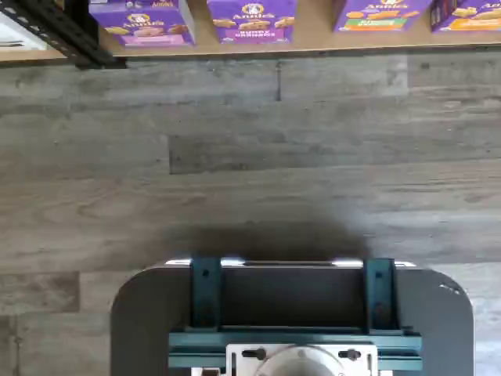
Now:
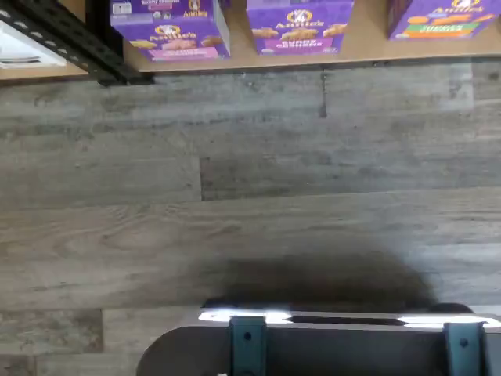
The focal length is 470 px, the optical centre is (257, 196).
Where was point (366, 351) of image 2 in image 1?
[303, 285]
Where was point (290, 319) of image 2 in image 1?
[242, 264]
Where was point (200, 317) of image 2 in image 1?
[167, 263]
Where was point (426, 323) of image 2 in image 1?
[349, 263]
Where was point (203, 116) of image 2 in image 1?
[172, 98]
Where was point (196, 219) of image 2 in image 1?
[165, 191]
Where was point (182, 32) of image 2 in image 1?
[151, 20]
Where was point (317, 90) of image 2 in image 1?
[273, 76]
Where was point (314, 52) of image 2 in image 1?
[268, 42]
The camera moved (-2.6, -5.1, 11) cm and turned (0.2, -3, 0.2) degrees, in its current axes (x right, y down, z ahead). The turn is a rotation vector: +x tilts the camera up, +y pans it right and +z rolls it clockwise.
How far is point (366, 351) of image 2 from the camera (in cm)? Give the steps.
In image 1: (303, 285)
Lens distortion: small
Without the rotation = (303, 285) rotated by (-0.2, 3, -0.2) degrees = (328, 287)
Disparity in y = 287 - 351 = -64 px
Pixels from centre = 287 - 196 = 91 px
Depth = (focal length * move down - pixels from centre * move ahead) / disparity = (470 * (-5.1) - 91 * 11) / (-64) = (-2397 - 1001) / (-64) = -3398 / (-64) = 53.1 cm
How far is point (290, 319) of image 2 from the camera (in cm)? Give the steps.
In image 1: (242, 264)
Lens distortion: small
Without the rotation = (242, 264) rotated by (-0.2, 3, -0.2) degrees = (267, 266)
Disparity in y = 266 - 319 = -53 px
Pixels from centre = 266 - 196 = 70 px
Depth = (focal length * move down - pixels from centre * move ahead) / disparity = (470 * (-5.1) - 70 * 11) / (-53) = (-2397 - 770) / (-53) = -3167 / (-53) = 59.8 cm
